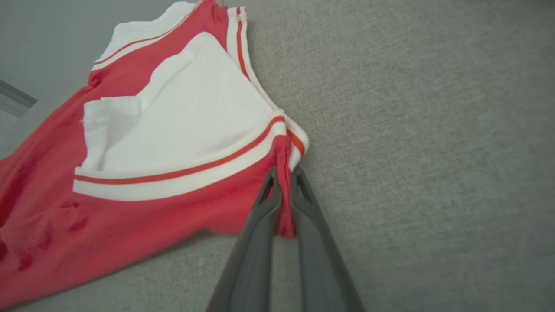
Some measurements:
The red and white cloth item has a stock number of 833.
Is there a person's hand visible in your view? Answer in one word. No
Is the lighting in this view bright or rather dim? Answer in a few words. Rather dim
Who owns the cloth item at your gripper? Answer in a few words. Can't tell from the photo
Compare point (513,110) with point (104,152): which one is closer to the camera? point (513,110)
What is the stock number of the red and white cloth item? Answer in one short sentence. Its stock number is 833.
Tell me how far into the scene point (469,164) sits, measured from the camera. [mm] 84mm
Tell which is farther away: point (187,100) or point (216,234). point (187,100)
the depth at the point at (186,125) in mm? 140mm
